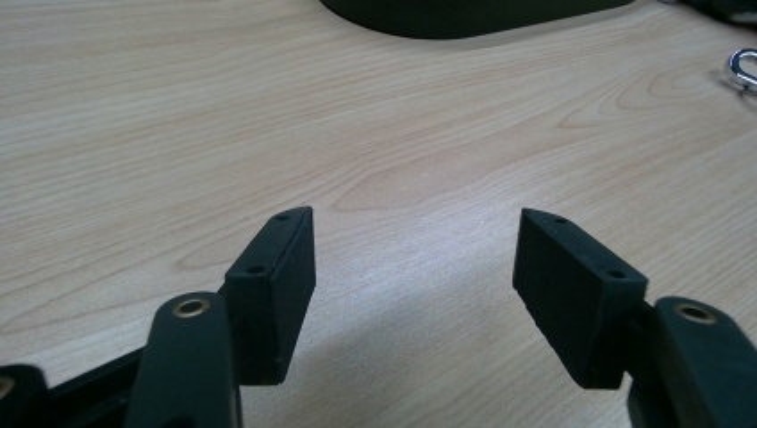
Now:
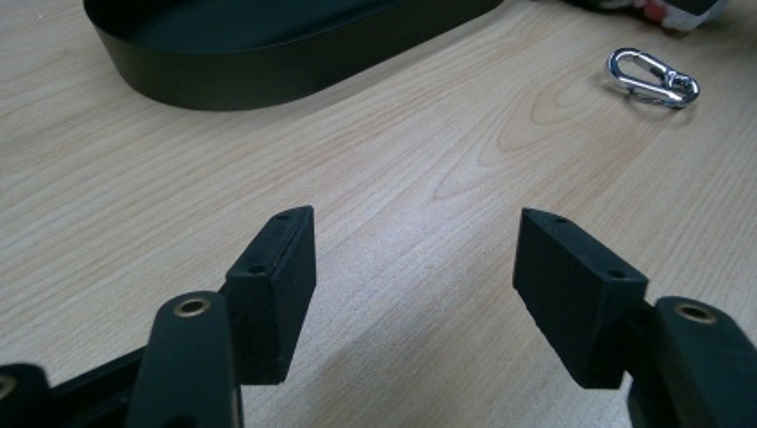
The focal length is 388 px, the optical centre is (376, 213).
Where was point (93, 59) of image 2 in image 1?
out of view
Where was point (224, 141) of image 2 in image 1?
[397, 55]
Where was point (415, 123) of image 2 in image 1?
[548, 74]
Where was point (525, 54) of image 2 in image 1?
[650, 44]
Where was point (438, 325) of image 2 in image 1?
[556, 202]
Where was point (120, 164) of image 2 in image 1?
[321, 54]
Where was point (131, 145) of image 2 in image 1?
[328, 44]
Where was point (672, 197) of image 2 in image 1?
out of view
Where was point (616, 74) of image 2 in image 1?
[736, 70]
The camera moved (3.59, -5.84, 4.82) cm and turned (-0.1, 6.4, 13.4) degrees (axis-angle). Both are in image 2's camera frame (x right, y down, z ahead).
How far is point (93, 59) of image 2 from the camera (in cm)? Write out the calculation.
Match in image 1: out of view, so can't triangulate
Depth by eye: about 21.9 cm
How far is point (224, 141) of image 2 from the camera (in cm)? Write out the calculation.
Match in image 1: (397, 55)
Lens distortion: small
Corrected for the turn = (397, 55) rotated by (0.1, -6.4, -13.4) degrees = (316, 58)
Shift in x = 316 - 224 = 92 px
Pixels from centre = 316 - 376 = -60 px
Depth = (focal length * move right - pixels from centre * move ahead) / shift = (388 * 3.59 - (-60) * 4.82) / 92 = (1392.92 - (-289.2)) / 92 = 1682.12 / 92 = 18.3 cm
